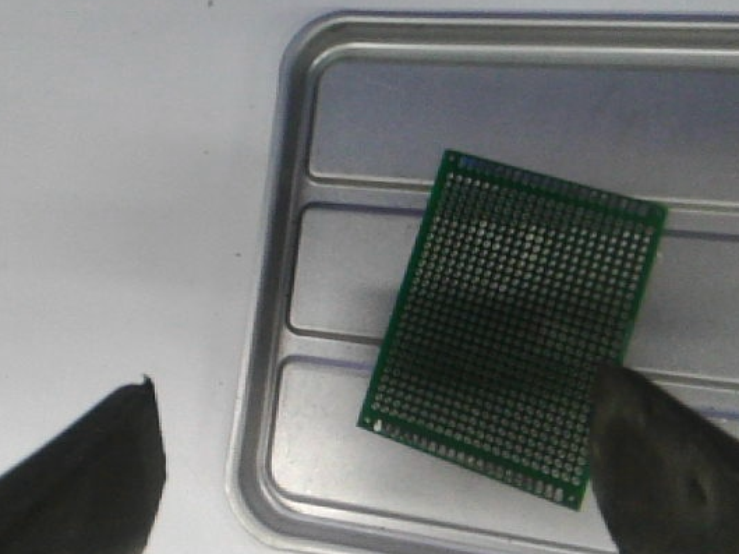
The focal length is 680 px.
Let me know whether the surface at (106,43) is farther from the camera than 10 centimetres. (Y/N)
Y

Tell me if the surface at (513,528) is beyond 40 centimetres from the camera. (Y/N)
N

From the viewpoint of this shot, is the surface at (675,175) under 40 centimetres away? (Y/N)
Y

